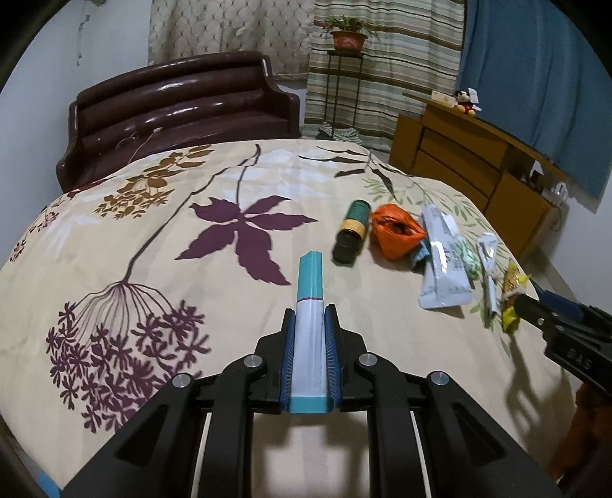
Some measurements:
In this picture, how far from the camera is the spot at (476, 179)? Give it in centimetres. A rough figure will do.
107 cm

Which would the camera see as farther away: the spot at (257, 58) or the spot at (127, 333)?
the spot at (257, 58)

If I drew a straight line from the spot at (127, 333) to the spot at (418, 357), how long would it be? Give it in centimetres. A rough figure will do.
20 cm

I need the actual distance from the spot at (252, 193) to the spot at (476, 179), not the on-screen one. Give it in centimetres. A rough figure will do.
138 cm

